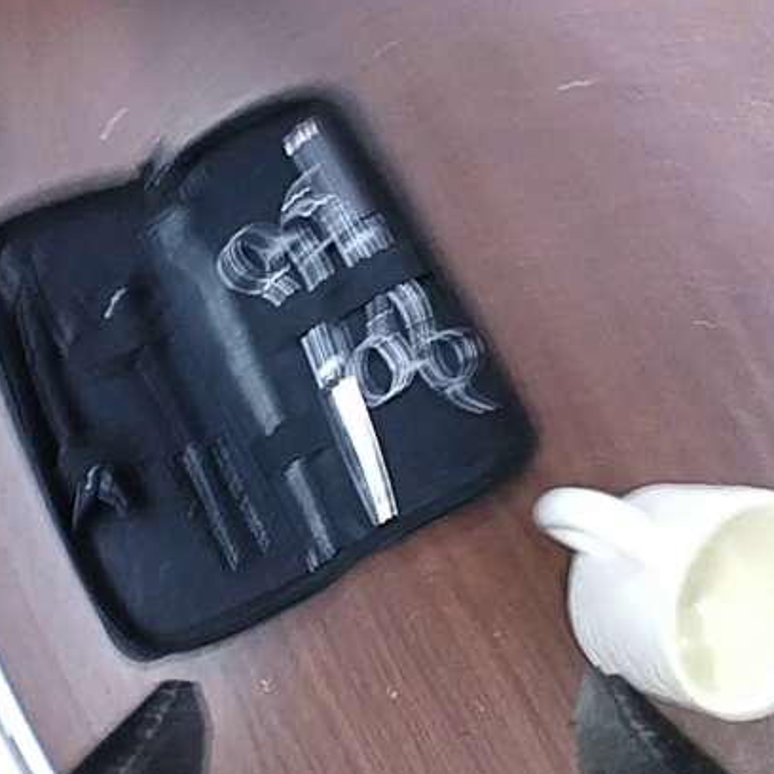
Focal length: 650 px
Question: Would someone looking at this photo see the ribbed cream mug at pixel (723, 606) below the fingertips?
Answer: no

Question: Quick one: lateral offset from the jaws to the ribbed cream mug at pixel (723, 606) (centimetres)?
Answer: right: 15.5 cm

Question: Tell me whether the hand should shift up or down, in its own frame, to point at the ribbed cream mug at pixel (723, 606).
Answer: down

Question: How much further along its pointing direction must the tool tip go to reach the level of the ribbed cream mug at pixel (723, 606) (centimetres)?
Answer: about 12.7 cm

